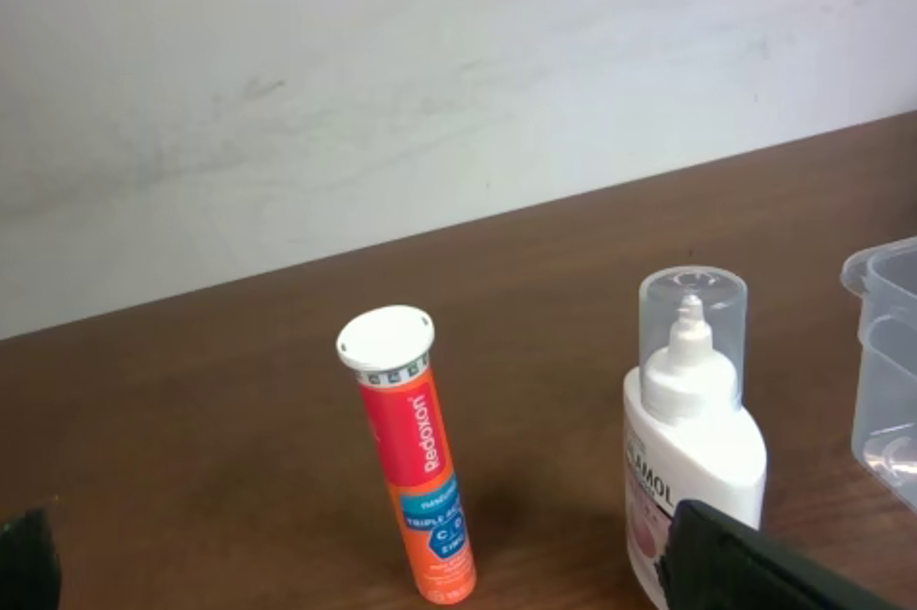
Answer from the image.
[request] How far must you still advance to be level with the bottle at pixel x=692, y=452?
(A) 0.5 inches (B) 3.5 inches (C) 1.8 inches (D) 0.9 inches
[reply] B
[request] How far is the tube at pixel x=414, y=460 from where the picture was taken?
(A) 13.7 inches (B) 9.1 inches (C) 4.1 inches (D) 6.1 inches
[reply] B
[request] I'm aiming for the bottle at pixel x=692, y=452: left or right from here?
(A) left (B) right
[reply] B
